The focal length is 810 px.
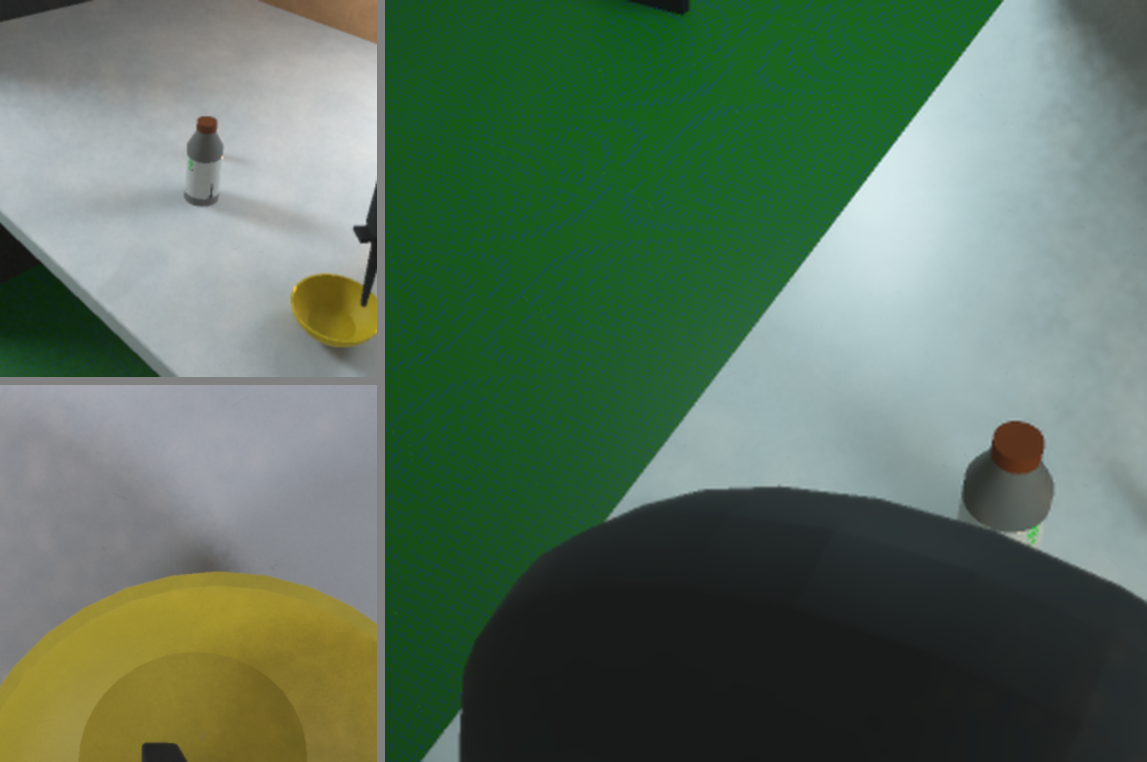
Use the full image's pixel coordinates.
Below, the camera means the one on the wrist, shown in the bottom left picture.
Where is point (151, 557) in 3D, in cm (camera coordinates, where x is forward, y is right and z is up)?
(20.1, -0.9, 0.4)

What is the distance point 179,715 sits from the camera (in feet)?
0.673

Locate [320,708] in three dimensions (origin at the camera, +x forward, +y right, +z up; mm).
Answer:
(206, 32, -33)

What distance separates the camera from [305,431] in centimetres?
20.0

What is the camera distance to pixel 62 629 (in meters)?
0.165

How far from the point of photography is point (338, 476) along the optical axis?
203mm

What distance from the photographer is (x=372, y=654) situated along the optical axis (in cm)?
18.3

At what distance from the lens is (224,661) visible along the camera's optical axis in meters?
0.204

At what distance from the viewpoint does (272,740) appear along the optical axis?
0.210 metres

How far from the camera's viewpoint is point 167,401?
7.65 inches
